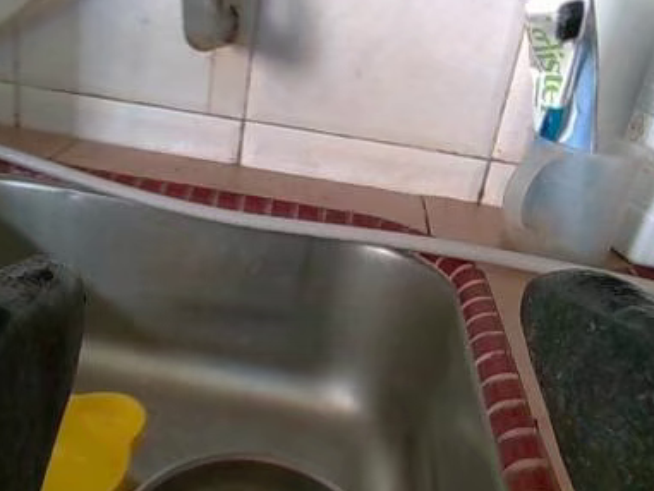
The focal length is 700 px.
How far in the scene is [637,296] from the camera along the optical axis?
9.1 cm

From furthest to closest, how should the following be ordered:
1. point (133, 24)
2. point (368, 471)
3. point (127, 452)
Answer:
1. point (133, 24)
2. point (368, 471)
3. point (127, 452)

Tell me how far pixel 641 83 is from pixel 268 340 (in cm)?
32.3

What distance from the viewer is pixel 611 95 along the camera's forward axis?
0.522m

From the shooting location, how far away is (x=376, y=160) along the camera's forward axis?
0.548m

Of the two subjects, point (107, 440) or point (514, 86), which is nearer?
point (107, 440)

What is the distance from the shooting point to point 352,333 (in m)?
0.490

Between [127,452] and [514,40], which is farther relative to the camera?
[514,40]

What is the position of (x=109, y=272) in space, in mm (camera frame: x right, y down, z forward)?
(-161, 19, 497)

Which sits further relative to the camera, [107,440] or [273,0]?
[273,0]

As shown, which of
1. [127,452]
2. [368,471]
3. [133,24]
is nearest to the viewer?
[127,452]

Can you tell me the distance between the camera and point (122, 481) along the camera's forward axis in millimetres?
398

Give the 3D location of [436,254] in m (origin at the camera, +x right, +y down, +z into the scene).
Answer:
(0.069, 0.006, 0.457)

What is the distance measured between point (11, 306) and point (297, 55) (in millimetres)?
469

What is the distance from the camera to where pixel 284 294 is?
1.622ft

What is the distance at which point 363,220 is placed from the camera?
487mm

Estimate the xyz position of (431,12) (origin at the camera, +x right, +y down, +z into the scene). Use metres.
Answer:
(0.074, -0.167, 0.506)

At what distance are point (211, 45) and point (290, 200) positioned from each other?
12.1cm

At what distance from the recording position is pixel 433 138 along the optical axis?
21.25 inches

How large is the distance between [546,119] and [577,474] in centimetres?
37.7

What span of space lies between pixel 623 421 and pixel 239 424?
0.436 metres

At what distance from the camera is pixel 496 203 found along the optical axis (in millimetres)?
555

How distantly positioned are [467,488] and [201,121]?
1.132 ft
